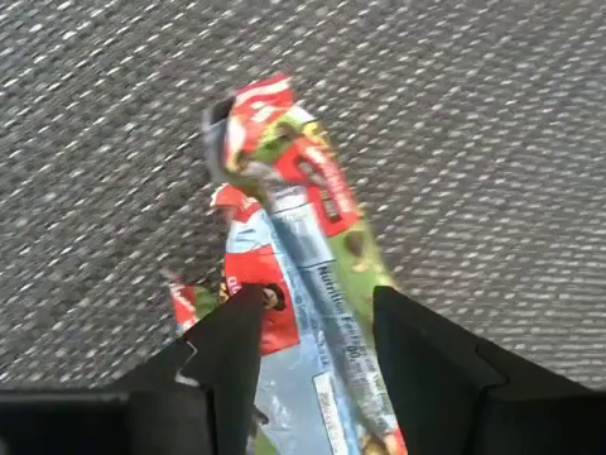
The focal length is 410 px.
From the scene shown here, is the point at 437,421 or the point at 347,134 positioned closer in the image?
the point at 437,421

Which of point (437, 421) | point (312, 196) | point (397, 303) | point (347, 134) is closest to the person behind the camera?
point (437, 421)

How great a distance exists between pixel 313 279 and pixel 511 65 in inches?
4.82

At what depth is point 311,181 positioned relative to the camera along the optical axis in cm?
12.0

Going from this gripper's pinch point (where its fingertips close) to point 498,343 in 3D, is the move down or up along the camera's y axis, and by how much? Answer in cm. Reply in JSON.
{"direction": "down", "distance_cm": 3.0}

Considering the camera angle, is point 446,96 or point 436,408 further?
point 446,96

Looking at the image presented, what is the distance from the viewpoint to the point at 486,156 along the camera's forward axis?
0.169 metres

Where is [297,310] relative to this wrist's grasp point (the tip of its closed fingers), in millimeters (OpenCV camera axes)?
(-5, 2, 2)

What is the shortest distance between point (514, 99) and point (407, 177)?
0.194ft

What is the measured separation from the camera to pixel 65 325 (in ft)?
0.398

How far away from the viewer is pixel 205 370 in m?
0.061

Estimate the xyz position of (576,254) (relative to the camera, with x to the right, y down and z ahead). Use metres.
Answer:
(0.124, 0.012, 0.192)

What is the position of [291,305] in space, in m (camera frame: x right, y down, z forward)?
(-0.003, 0.021, 0.111)

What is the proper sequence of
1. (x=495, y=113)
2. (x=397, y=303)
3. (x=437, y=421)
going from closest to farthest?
(x=437, y=421)
(x=397, y=303)
(x=495, y=113)

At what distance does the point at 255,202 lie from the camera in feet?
0.393

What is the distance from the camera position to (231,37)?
0.426 ft

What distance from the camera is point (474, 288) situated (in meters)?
0.174

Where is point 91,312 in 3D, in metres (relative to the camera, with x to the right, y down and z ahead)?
(-0.066, 0.027, 0.124)

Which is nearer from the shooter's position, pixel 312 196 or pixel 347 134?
pixel 312 196

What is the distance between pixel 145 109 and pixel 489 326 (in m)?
0.161

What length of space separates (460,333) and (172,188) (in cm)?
9.3

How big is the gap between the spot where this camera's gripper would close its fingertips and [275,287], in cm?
1.2

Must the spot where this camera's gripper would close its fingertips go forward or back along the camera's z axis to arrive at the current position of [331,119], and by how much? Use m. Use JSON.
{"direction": "forward", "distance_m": 0.035}

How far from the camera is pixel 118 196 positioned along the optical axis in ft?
0.404

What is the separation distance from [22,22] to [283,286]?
104mm

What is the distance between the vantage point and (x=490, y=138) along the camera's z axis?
0.169 m

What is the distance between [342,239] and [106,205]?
0.073 metres
